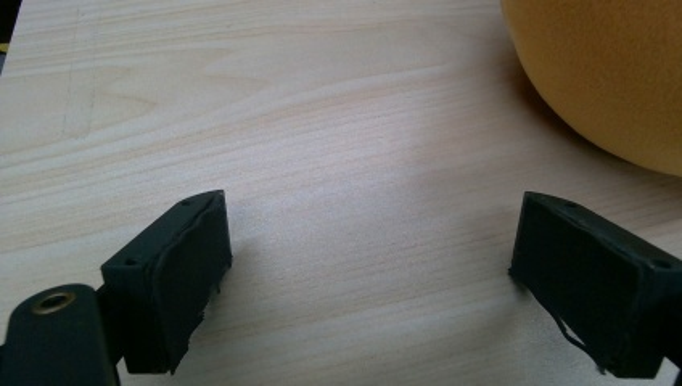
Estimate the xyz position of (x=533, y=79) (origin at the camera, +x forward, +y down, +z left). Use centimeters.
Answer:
(11.3, -3.7, -6.3)

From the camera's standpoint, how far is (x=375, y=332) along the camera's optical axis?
0.097 metres

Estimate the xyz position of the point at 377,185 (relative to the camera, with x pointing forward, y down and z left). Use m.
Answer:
(0.118, -0.002, -0.012)

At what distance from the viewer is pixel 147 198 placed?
0.116 metres

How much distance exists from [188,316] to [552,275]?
7.9 centimetres

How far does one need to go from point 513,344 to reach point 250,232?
83 millimetres

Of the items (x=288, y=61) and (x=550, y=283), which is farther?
(x=288, y=61)

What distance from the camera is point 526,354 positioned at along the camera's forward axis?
0.094m

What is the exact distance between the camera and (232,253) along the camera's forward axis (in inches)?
4.20

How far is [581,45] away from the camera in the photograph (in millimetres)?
87

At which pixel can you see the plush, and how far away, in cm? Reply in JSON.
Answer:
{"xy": [610, 73], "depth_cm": 8.6}

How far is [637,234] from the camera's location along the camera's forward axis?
0.109 m

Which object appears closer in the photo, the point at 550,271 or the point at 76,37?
the point at 550,271

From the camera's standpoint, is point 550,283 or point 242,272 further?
point 242,272

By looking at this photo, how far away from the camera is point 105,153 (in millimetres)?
124

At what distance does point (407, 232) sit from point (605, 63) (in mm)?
67

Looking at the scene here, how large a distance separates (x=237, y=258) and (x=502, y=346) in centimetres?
8.0

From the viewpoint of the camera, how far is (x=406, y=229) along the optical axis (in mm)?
110
